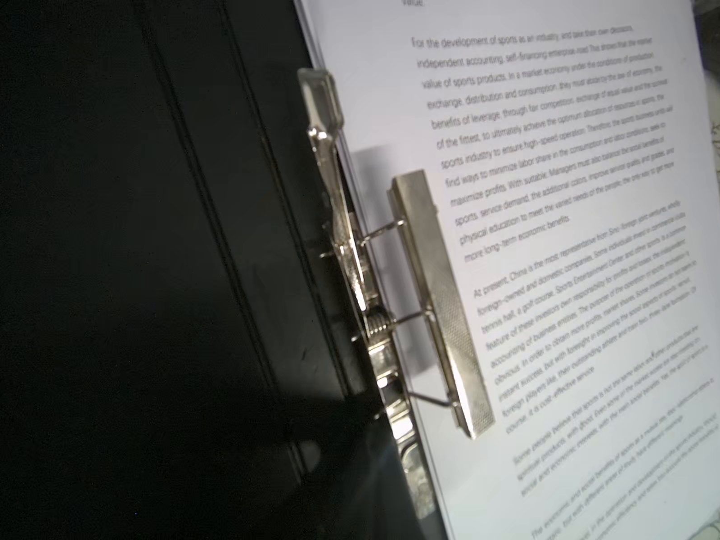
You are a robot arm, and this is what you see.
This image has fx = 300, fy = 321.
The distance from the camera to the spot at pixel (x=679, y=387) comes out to 14.9 cm.
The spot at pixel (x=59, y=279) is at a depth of 7.1 cm.
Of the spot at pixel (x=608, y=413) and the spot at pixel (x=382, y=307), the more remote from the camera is the spot at pixel (x=608, y=413).
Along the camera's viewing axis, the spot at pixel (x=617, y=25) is 13.7 cm out.
